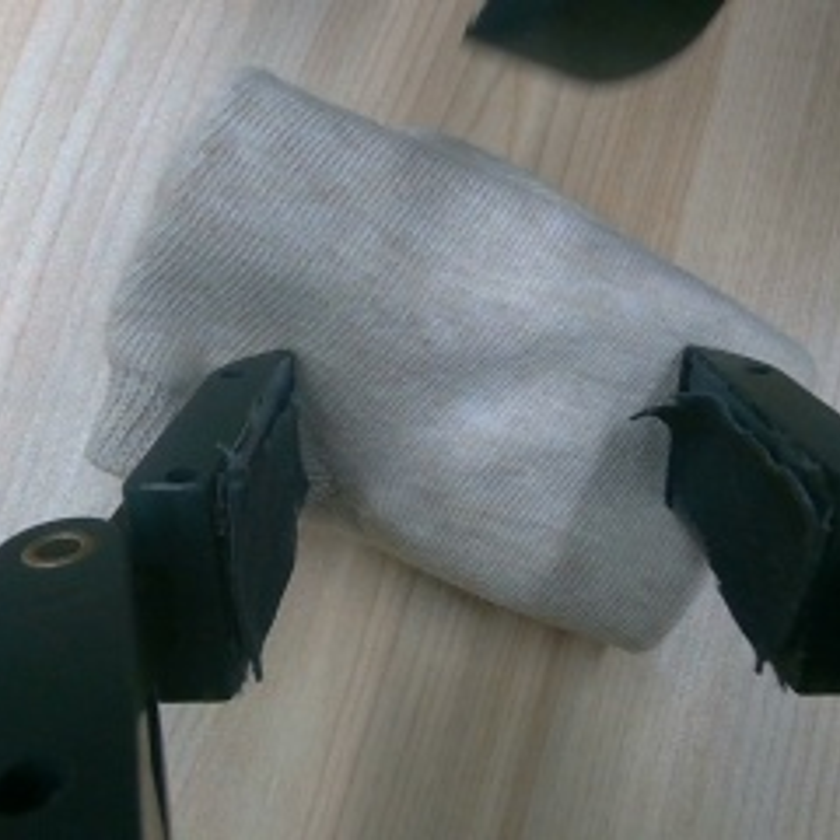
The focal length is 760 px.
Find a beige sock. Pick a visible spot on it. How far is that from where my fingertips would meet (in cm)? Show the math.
Where the fingertips would meet: at (467, 387), depth ~ 10.8 cm
Beige sock: at (446, 351), depth ~ 10.0 cm
Ahead = object depth - fingertip depth = 10.0 - 10.8 = -0.8 cm
Right of the fingertips ~ -0.3 cm
Down from the fingertips ~ -0.4 cm
Total distance = sqrt(ahead**2 + right**2 + down**2) = sqrt((-0.8)**2 + (-0.3)**2 + (-0.4)**2) = 0.9 cm
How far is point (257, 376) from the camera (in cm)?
9.2
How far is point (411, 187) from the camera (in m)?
0.098
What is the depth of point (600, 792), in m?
0.119
